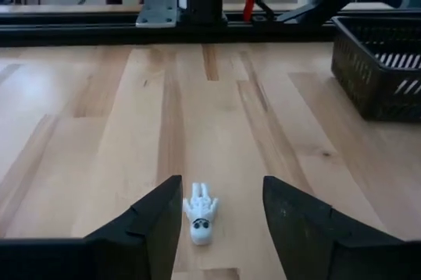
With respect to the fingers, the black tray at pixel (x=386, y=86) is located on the right.
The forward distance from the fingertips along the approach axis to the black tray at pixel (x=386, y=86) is 9 centimetres.
